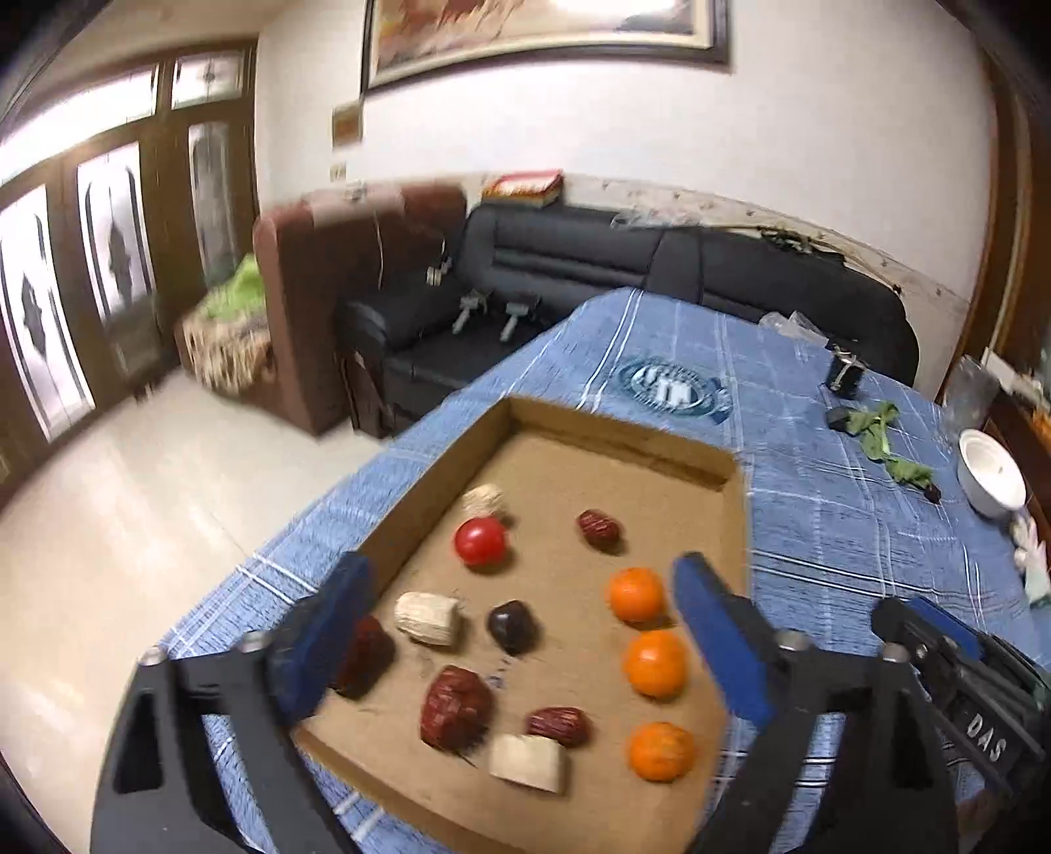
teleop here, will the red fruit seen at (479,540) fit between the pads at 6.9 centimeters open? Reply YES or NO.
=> YES
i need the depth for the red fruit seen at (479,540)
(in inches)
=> 9.2 inches, roughly.
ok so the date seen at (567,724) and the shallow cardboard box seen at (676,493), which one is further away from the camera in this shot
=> The shallow cardboard box, it's more distant.
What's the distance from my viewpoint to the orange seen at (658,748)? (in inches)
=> Depth: 5.3 inches.
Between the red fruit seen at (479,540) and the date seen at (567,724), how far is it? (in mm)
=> Close to 118 millimeters.
